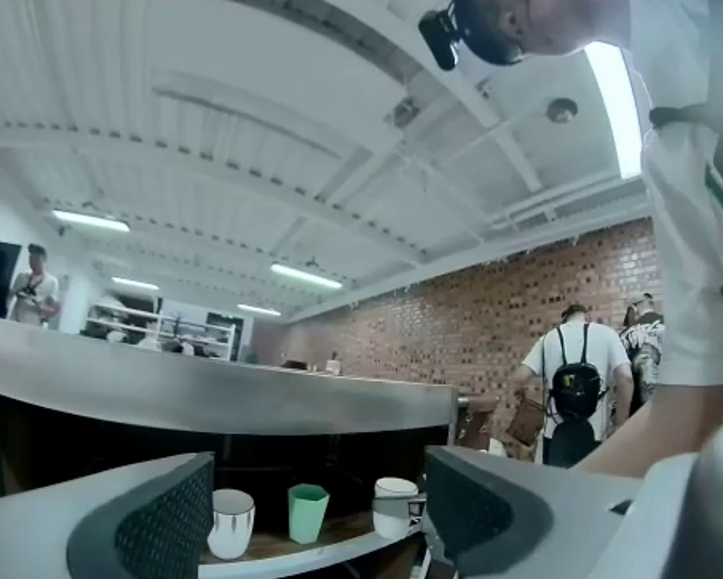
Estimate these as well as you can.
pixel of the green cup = <310, 511>
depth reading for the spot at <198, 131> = 1.73m
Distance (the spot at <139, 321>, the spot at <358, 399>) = 5.87m
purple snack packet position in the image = no purple snack packet in view
